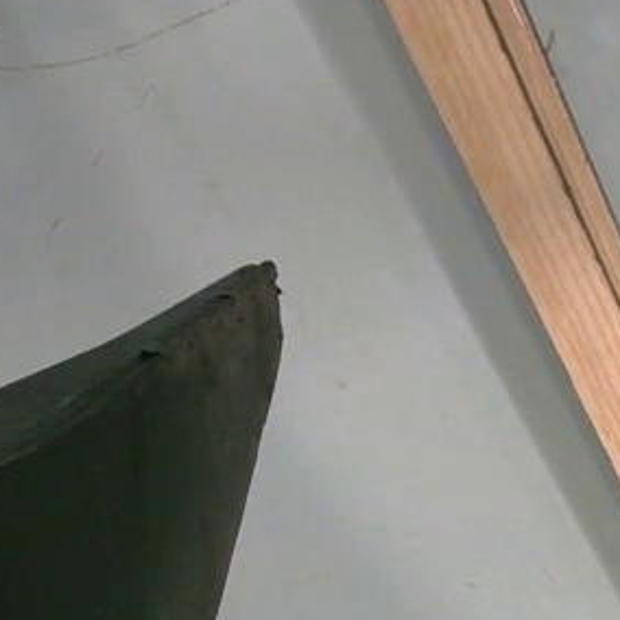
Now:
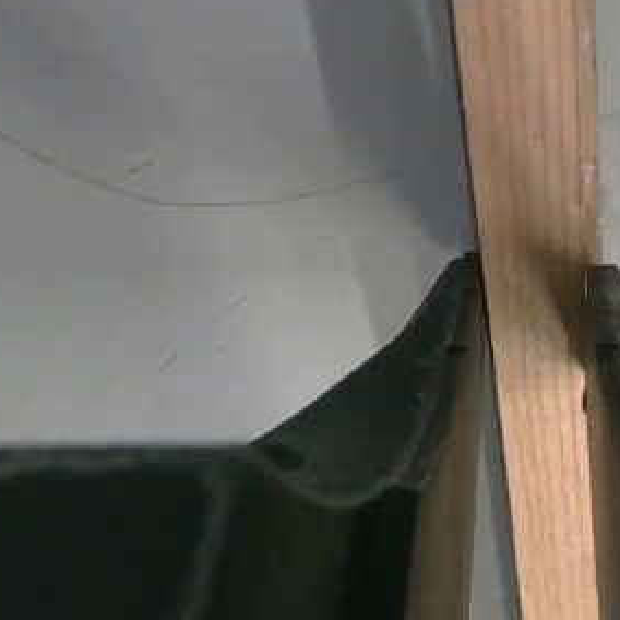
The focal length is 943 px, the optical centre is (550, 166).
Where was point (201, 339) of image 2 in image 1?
[75, 198]
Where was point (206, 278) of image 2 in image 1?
[63, 137]
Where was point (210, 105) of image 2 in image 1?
out of view
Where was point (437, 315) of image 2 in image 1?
on the gripper
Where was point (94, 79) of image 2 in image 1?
out of view
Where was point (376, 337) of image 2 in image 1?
[225, 181]
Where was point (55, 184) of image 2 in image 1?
out of view
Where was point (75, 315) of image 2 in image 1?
out of view
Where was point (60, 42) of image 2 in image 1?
out of view
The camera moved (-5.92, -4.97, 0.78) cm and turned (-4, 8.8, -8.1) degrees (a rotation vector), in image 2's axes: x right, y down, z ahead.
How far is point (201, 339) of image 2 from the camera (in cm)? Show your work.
In image 1: (75, 198)
Lens distortion: small
With the camera's turn undone = (75, 198) rotated by (4, -8.8, 8.1) degrees = (-120, 47)
Disparity in x = -120 - 201 = -321 px
Pixels from centre = -120 - 550 = -670 px
Depth = (focal length · move right - pixels from centre · move ahead) / disparity = (943 · (-5.92) - (-670) · 0.78) / (-321) = (-5582.56 - (-522.6)) / (-321) = -5059.96 / (-321) = 15.8 cm
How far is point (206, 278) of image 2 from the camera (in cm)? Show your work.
In image 1: (63, 137)
Lens distortion: small
With the camera's turn undone = (63, 137) rotated by (4, -8.8, 8.1) degrees = (-127, -22)
Disparity in x = -127 - 206 = -333 px
Pixels from centre = -127 - 550 = -677 px
Depth = (focal length · move right - pixels from centre · move ahead) / disparity = (943 · (-5.92) - (-677) · 0.78) / (-333) = (-5582.56 - (-528.06)) / (-333) = -5054.5 / (-333) = 15.2 cm
